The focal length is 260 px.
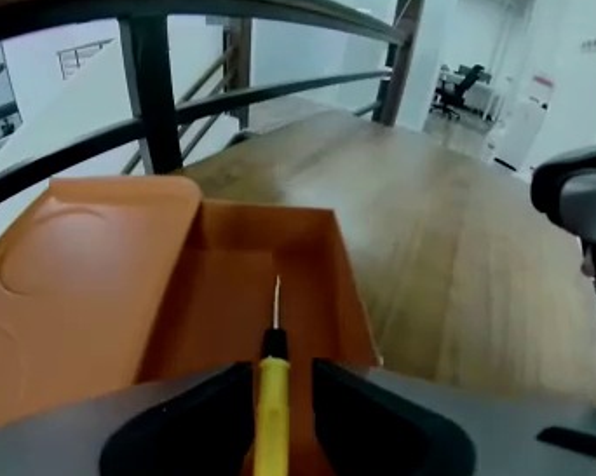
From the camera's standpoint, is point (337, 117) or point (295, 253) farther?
point (337, 117)

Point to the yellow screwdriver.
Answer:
(272, 436)

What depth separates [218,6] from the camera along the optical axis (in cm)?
30.1

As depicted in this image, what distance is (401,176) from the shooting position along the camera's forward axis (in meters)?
0.369

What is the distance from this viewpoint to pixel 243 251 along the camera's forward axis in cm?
22.1

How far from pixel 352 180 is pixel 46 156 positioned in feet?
1.241

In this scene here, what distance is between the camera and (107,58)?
3.640 ft

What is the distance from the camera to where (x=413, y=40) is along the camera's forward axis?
1168 mm

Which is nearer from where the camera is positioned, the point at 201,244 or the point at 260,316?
the point at 260,316

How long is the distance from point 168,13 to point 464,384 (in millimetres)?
499

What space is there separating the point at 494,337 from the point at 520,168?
102.88 inches

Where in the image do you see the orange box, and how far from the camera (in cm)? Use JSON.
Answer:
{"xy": [250, 269], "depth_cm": 20.8}

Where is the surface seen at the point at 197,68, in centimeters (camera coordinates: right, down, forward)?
(-73.5, -126.9, 168.1)

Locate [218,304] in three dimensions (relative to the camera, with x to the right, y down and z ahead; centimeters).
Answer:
(-5.7, 4.8, 18.2)

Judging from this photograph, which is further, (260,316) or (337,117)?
(337,117)

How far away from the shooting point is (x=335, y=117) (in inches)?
21.49

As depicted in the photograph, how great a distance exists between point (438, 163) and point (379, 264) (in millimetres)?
308

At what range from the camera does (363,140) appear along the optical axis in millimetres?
461

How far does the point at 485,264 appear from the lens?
9.68 inches
